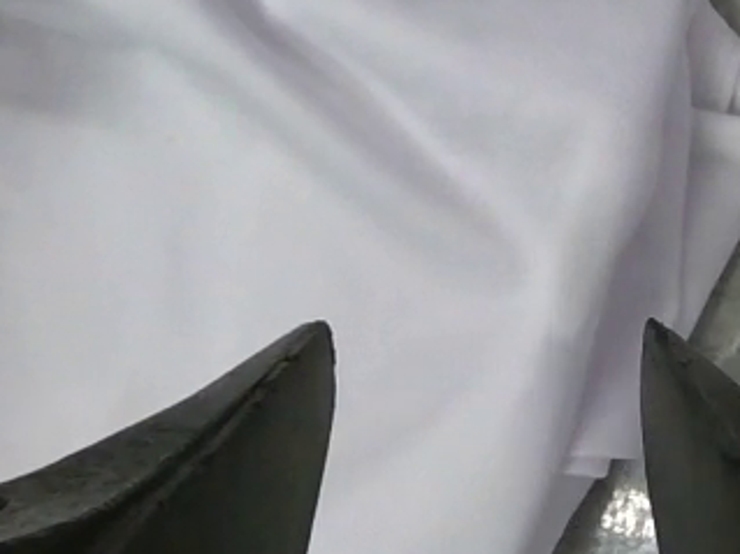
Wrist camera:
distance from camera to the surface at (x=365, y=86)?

20.9 centimeters

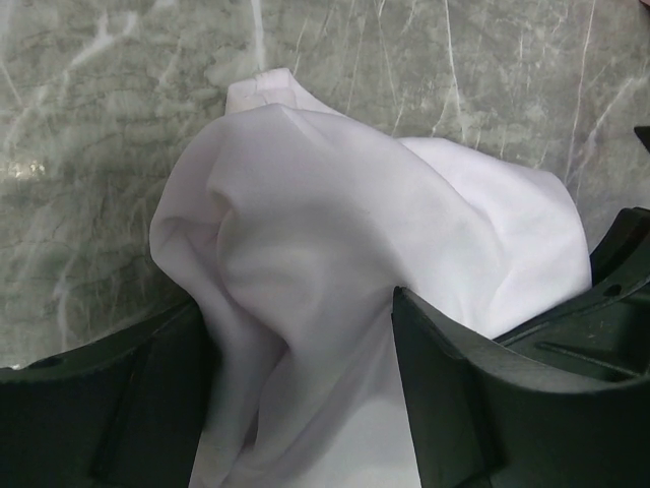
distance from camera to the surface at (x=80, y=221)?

12.6 centimeters

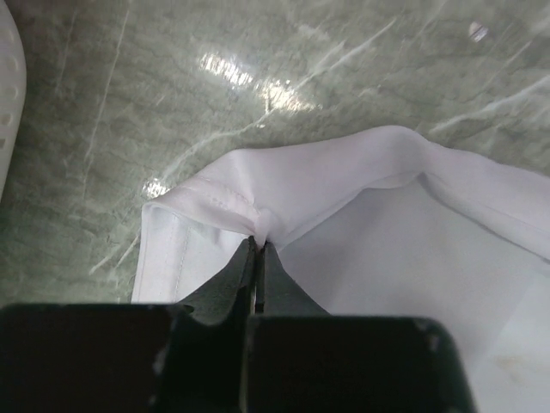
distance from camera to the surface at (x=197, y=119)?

15.3 centimeters

